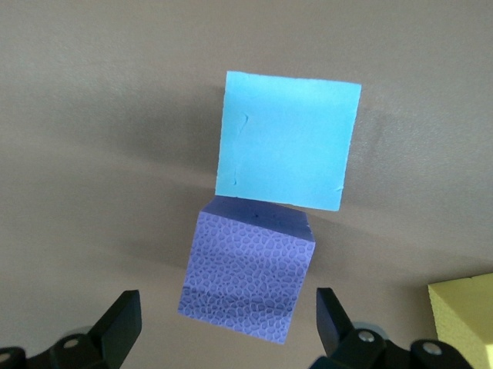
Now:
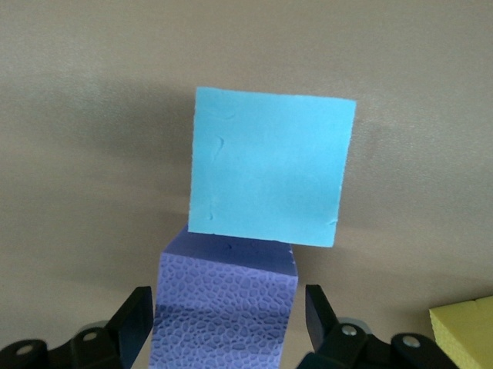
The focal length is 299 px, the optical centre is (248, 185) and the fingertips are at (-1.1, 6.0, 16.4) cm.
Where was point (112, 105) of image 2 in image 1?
[147, 92]
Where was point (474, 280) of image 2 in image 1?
[470, 259]
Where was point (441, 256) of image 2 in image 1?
[439, 235]
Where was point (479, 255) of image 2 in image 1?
[475, 235]
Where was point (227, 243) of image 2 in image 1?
[254, 212]
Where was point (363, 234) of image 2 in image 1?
[367, 212]
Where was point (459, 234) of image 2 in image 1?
[457, 215]
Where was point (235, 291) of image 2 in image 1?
[260, 250]
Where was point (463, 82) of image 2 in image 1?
[462, 76]
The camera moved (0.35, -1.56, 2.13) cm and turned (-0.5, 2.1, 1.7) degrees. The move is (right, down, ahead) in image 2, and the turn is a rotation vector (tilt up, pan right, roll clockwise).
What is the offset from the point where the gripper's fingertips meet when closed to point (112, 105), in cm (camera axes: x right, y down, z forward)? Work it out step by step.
Match in image 1: (147, 92)
Lens distortion: small
With the camera's turn undone = (147, 92) rotated by (0.5, -2.1, -1.7) degrees = (132, 91)
Disparity in x = 132 − 112 = 20 px
Pixels from centre = 132 − 248 = -116 px
Depth = (focal length × move right − pixels from centre × move ahead) / disparity = (299 × 0.35 − (-116) × 2.13) / 20 = (104.65 − (-247.08)) / 20 = 351.73 / 20 = 17.6 cm
Right of the camera = (x − centre x) × depth / focal length = (112 − 248) × 17.6 / 299 = -8.0 cm
Down from the camera = (y − centre y) × depth / focal length = (105 − 185) × 17.6 / 299 = -4.7 cm
Offset = (right, down, depth) − fingertips = (-8.0, -4.7, 17.6) − (-1.1, 6.0, 16.4) = (-6.9, -10.7, 1.2) cm
Between the fingers? no
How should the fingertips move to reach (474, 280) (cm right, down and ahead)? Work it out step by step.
Match in image 1: (470, 259)
Lens distortion: small
With the camera's turn undone = (470, 259) rotated by (0.5, -2.1, -1.7) degrees = (455, 248)
Disparity in y = 248 − 280 = -32 px
Pixels from centre = 248 − 185 = 63 px
Depth = (focal length × move down − pixels from centre × move ahead) / disparity = (299 × (-1.56) − 63 × 2.13) / (-32) = (-466.44 − 134.19) / (-32) = -600.63 / (-32) = 18.8 cm
Right of the camera ≈ 14.4 cm
Down from the camera ≈ 6.1 cm
Offset = (right, down, depth) − fingertips = (14.4, 6.1, 18.8) − (-1.1, 6.0, 16.4) = (15.5, 0.1, 2.4) cm
Between the fingers? no
